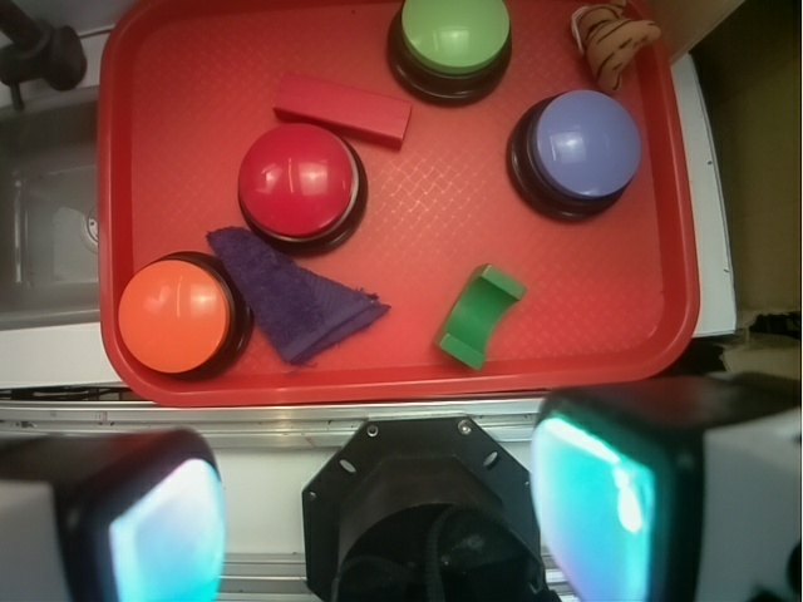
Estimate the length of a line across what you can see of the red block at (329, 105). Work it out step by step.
True size ≈ 9.1 cm
Endpoints: (276, 91), (407, 126)
Apparent size = √((407 - 276)² + (126 - 91)²) = 136 px
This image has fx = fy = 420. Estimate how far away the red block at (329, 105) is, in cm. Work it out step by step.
Depth = focal length × true size / apparent size = 420 × 9.1 / 136 = 28.1 cm
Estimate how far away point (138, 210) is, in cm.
28.0
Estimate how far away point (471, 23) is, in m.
0.254
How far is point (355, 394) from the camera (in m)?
0.271
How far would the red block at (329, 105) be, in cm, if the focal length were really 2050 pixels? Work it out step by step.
Depth = focal length × true size / apparent size = 2050 × 9.1 / 136 = 137.2 cm
